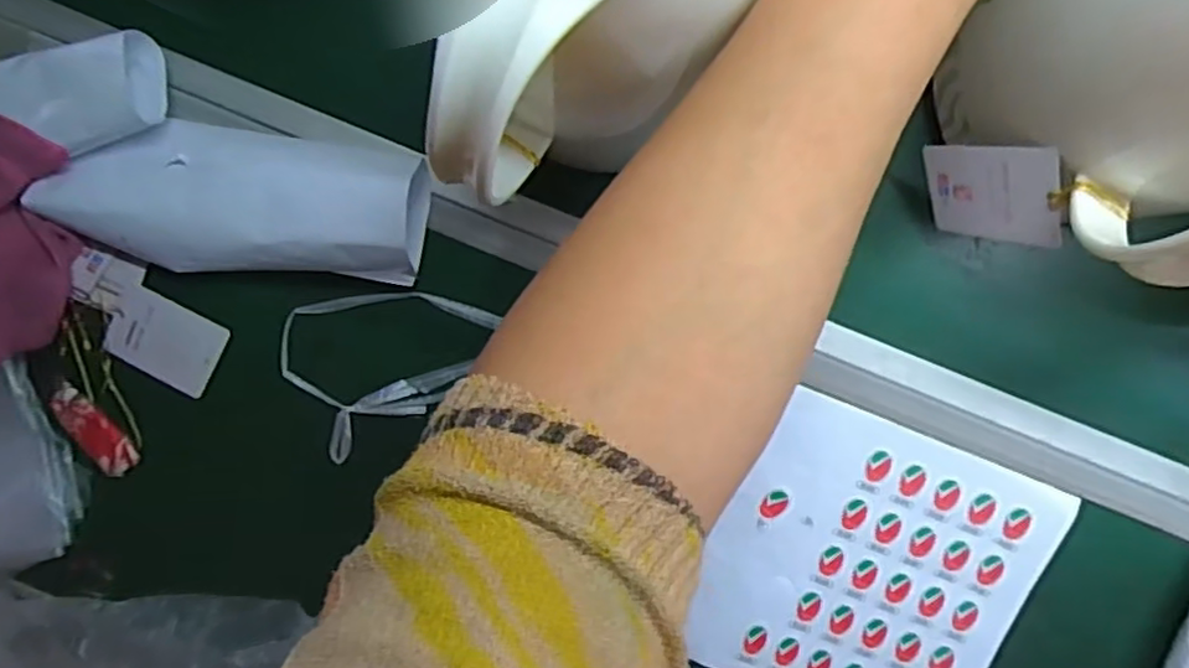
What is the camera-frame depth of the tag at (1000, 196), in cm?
37.6
